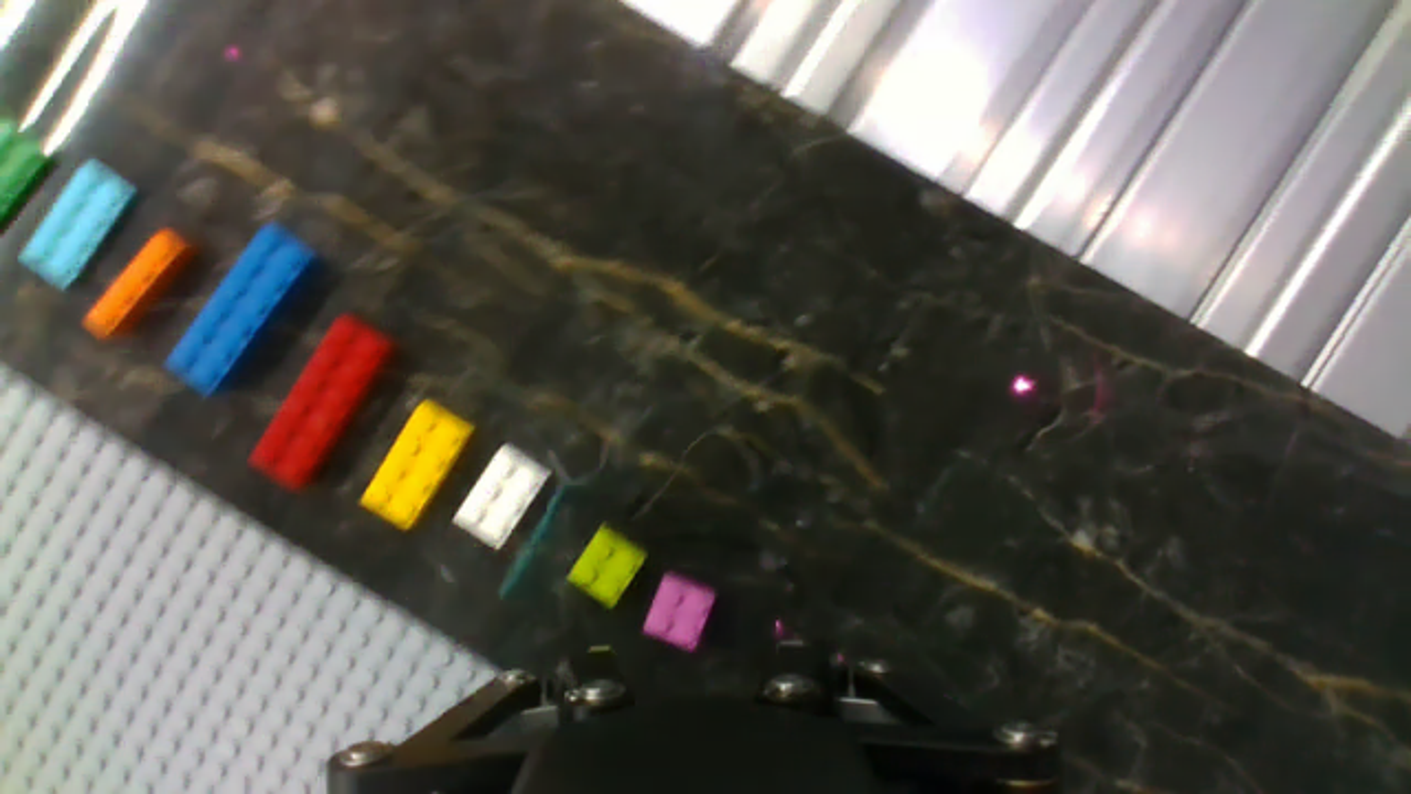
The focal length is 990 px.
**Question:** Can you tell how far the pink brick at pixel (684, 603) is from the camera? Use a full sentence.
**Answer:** From where the picture was taken, the pink brick at pixel (684, 603) is about 288 millimeters away.

